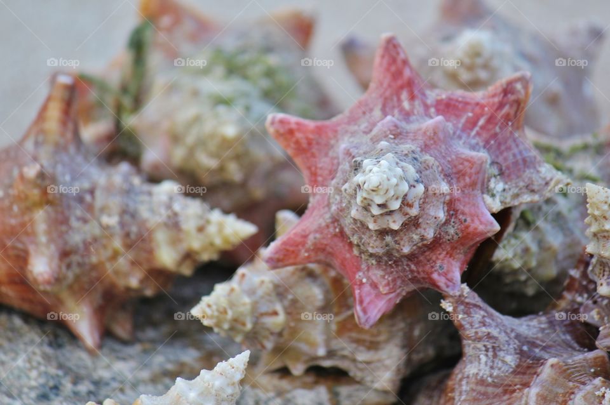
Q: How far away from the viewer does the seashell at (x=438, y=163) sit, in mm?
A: 372
